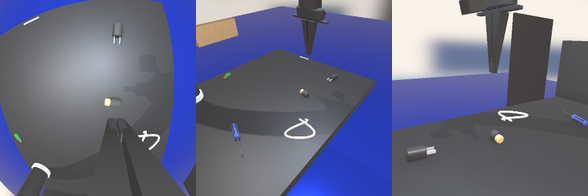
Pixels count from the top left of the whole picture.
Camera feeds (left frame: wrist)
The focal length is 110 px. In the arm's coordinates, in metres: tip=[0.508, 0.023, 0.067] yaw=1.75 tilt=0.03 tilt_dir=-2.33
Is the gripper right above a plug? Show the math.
Plug: at (112, 102)
Spot straight below the gripper: (109, 91)
Gap right in the image ≈ 0.007 m
Gap up in the image ≈ -0.022 m
Image right, in the arm's axes = (cos(yaw), sin(yaw)) = (cos(1.75), sin(1.75)) = (-0.178, 0.984)
Image up, in the arm's axes = (-sin(yaw), cos(yaw)) = (-0.984, -0.178)
Move = gap right × image right + gap up × image up = 0.007 × (-0.178, 0.984) + (-0.022) × (-0.984, -0.178) = (0.020, 0.011) m
Target = tip + move = (0.508, 0.023) + (0.020, 0.011) = (0.528, 0.034) m
Length of the move = √(0.020² + 0.011²) = 0.023 m
Lined up (within 0.02 m)? 0.023 ≥ 0.02, so no
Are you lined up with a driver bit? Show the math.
Driver bit: at (31, 21)
Spot straight below the gripper: (109, 91)
Gap right in the image ≈ -0.221 m
Gap up in the image ≈ 0.214 m
Image right, in the arm's axes = (cos(yaw), sin(yaw)) = (cos(1.75), sin(1.75)) = (-0.178, 0.984)
Image up, in the arm's axes = (-sin(yaw), cos(yaw)) = (-0.984, -0.178)
Move = gap right × image right + gap up × image up = -0.221 × (-0.178, 0.984) + 0.214 × (-0.984, -0.178) = (-0.171, -0.256) m
Target = tip + move = (0.508, 0.023) + (-0.171, -0.256) = (0.337, -0.233) m
Length of the move = √((-0.171)² + (-0.256)²) = 0.308 m
Lined up (within 0.02 m)? 0.308 ≥ 0.02, so no
